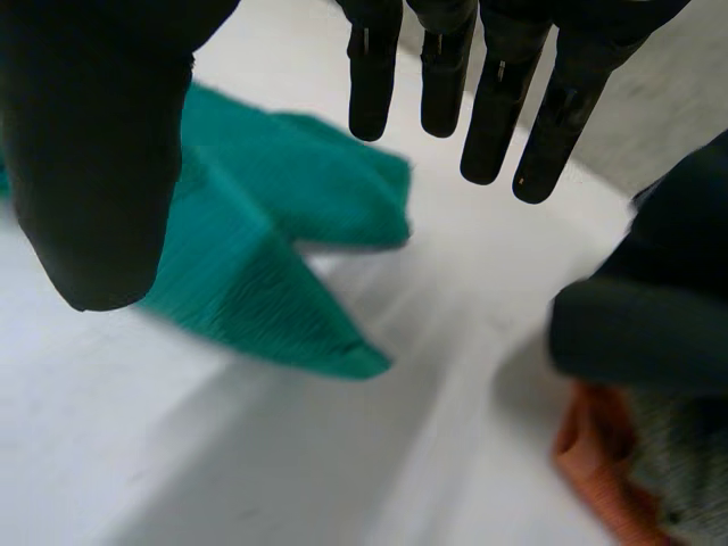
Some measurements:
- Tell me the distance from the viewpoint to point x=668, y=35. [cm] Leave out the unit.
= 48.6
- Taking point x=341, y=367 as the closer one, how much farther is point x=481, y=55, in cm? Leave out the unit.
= 35.7
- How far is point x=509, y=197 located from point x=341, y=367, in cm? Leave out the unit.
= 28.6
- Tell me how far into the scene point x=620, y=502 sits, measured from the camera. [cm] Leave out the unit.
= 22.2
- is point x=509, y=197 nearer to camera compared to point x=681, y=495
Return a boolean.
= false
